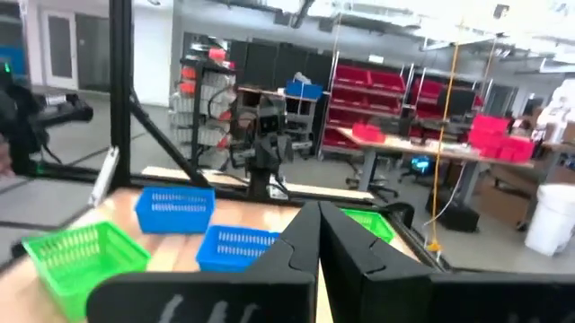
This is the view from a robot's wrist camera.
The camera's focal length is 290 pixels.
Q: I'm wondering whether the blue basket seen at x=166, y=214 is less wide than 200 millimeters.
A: yes
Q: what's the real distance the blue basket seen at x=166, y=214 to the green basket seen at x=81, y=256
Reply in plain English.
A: That's roughly 147 millimeters.
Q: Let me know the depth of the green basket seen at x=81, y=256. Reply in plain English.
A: 454 millimeters.
